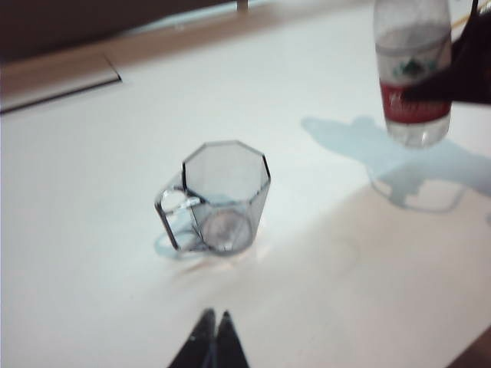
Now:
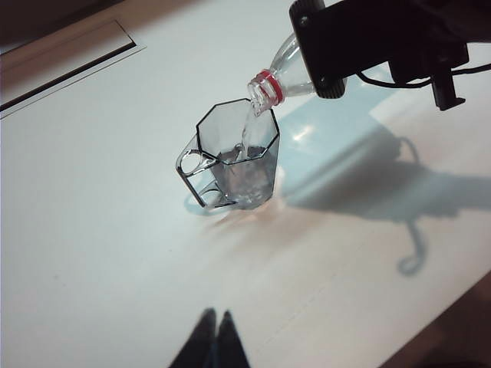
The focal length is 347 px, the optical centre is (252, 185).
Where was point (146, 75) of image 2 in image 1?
[128, 110]
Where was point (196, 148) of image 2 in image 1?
[180, 185]
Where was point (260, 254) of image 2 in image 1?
[234, 308]
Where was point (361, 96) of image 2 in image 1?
[342, 155]
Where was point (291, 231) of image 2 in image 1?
[268, 284]
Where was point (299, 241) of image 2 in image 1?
[277, 296]
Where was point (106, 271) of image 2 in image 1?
[54, 315]
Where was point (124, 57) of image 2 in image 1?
[106, 91]
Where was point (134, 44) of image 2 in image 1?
[120, 80]
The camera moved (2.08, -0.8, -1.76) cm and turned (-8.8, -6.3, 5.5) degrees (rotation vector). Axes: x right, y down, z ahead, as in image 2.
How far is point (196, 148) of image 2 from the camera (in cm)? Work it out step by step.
Match in image 1: (180, 185)
Lens distortion: small
With the camera's turn undone = (180, 185) rotated by (8.8, 6.3, -5.5) degrees = (216, 137)
Shift in x = 216 − 196 = 20 px
Pixels from centre = 216 − 252 = -36 px
Depth = (focal length × move right − pixels from centre × move ahead) ÷ shift = (347 × 2.08 − (-36) × (-1.76)) ÷ 20 = (721.76 − 63.36) ÷ 20 = 658.4 ÷ 20 = 32.9 cm
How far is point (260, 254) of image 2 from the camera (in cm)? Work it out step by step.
Match in image 1: (234, 308)
Lens distortion: small
With the camera's turn undone = (234, 308) rotated by (8.8, 6.3, -5.5) degrees = (281, 250)
Shift in x = 281 − 260 = 21 px
Pixels from centre = 281 − 252 = 29 px
Depth = (focal length × move right − pixels from centre × move ahead) ÷ shift = (347 × 2.08 − 29 × (-1.76)) ÷ 21 = (721.76 − (-51.04)) ÷ 21 = 772.8 ÷ 21 = 36.8 cm
